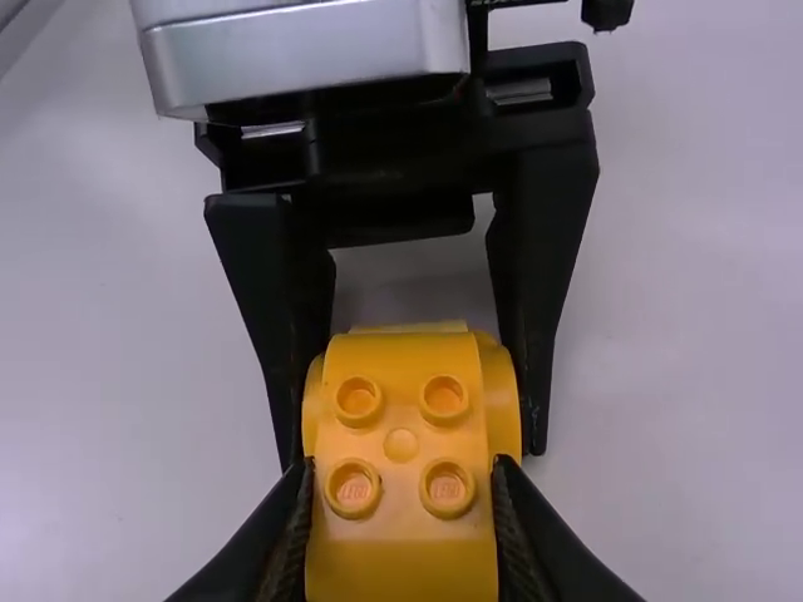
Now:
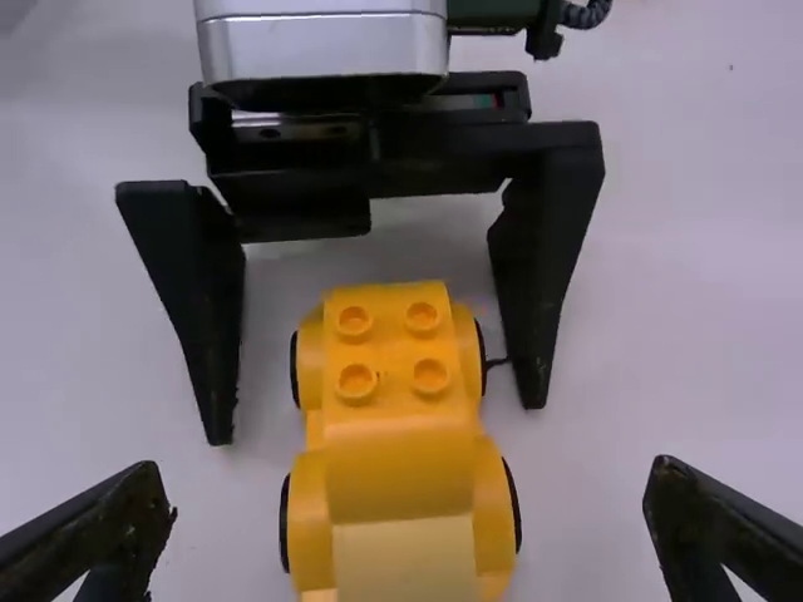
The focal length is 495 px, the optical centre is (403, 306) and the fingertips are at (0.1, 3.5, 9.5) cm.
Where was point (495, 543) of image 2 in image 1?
out of view
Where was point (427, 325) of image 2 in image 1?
[449, 411]
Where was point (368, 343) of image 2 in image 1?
[374, 426]
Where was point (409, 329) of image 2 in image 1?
[427, 413]
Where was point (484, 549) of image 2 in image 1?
out of view
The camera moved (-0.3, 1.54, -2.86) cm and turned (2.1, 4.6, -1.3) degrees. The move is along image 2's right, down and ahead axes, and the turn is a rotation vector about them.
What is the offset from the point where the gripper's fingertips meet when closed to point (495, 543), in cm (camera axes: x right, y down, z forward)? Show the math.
Match in image 1: out of view, so can't triangulate
Depth by eye ≈ 10.6 cm
Right of the camera = (x − centre x) × depth ÷ focal length = (495 − 403) × 10.6 ÷ 495 = 2.0 cm
Down from the camera = (y − centre y) × depth ÷ focal length = (543 − 306) × 10.6 ÷ 495 = 5.1 cm
From the fingertips = (right, down, depth) − fingertips = (2.0, 5.1, 10.6) − (0.1, 3.5, 9.5) = (1.9, 1.6, 1.1) cm
Is that point where the fingertips would close? no
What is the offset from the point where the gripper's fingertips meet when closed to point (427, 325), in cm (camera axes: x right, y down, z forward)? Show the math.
Match in image 1: (449, 411)
Lens distortion: small
Without the rotation = (449, 411) rotated by (-2.1, -4.6, 1.3) degrees = (407, 430)
Parallax in y = 430 − 325 = 105 px
Pixels from centre = 430 − 306 = 124 px
Depth = (focal length × move down − pixels from centre × move ahead) ÷ parallax = (495 × 1.54 − 124 × (-2.86)) ÷ 105 = (762.3 − (-354.64)) ÷ 105 = 1116.94 ÷ 105 = 10.6 cm
Right of the camera = (x − centre x) × depth ÷ focal length = (427 − 403) × 10.6 ÷ 495 = 0.5 cm
Down from the camera = (y − centre y) × depth ÷ focal length = (325 − 306) × 10.6 ÷ 495 = 0.4 cm
From the fingertips = (right, down, depth) − fingertips = (0.5, 0.4, 10.6) − (0.1, 3.5, 9.5) = (0.4, -3.1, 1.1) cm
Is that point where the fingertips would close? no
